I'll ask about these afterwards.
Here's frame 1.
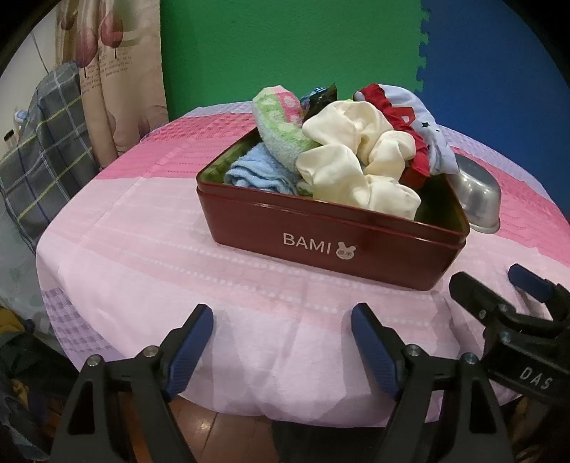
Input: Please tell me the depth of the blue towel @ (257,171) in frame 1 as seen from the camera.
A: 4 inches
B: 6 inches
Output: B
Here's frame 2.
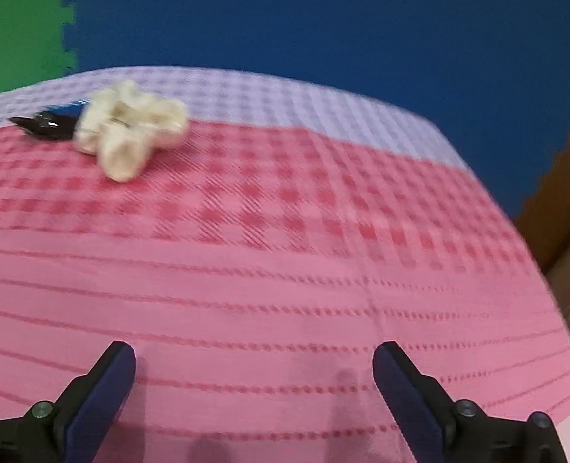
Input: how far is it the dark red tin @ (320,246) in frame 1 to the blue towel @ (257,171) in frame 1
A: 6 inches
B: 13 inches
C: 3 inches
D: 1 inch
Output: C
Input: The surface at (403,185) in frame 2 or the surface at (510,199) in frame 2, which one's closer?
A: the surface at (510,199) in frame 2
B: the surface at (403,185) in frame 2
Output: B
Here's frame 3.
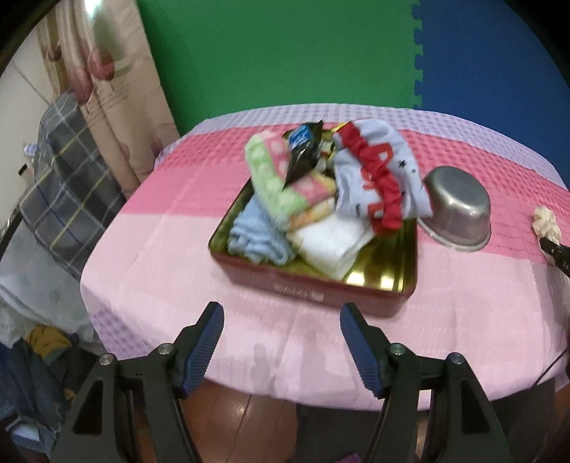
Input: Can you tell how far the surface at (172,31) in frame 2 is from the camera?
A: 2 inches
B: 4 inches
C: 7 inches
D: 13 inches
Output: D
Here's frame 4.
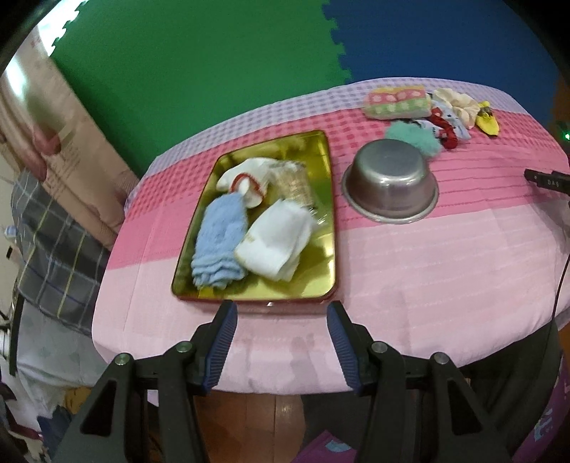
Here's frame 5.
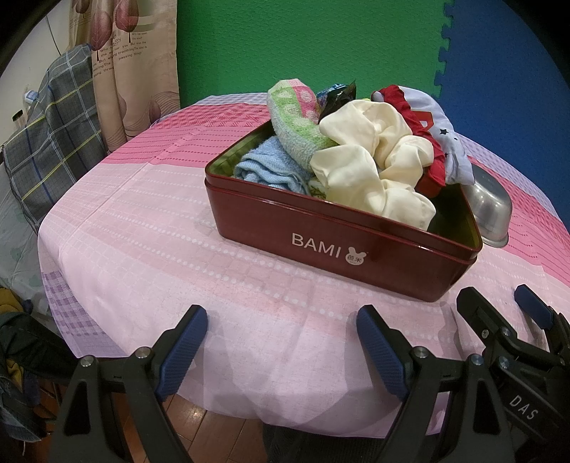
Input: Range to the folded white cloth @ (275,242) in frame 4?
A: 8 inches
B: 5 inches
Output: A
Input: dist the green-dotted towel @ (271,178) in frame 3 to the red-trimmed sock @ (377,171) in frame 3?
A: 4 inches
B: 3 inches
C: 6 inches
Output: A
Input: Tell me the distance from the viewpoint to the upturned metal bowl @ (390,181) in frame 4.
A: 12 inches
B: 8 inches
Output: B
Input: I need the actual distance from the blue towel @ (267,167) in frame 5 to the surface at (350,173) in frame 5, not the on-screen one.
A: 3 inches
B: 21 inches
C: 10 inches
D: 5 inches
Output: A
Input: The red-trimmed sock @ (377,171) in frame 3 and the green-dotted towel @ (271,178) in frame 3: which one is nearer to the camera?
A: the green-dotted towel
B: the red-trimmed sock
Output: B
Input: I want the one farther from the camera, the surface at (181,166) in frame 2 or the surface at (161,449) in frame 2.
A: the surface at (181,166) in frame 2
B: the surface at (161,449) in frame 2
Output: A
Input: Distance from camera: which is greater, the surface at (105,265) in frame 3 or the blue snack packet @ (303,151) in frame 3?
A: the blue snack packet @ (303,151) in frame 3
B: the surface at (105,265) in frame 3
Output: B
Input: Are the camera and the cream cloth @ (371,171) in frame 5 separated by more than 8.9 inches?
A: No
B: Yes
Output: A
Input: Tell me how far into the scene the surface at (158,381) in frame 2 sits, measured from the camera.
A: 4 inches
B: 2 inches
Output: A
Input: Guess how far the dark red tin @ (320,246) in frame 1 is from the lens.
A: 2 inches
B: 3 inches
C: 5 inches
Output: C
